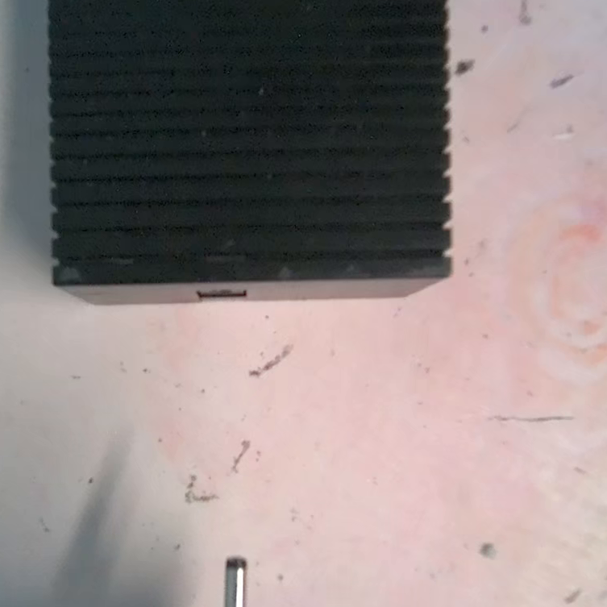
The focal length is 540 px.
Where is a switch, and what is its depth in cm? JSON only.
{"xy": [247, 65], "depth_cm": 8.9}
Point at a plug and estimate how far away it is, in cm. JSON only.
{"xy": [234, 605], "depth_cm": 8.7}
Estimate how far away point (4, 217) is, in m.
0.119
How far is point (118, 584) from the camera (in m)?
0.121
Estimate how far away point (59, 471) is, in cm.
12.0
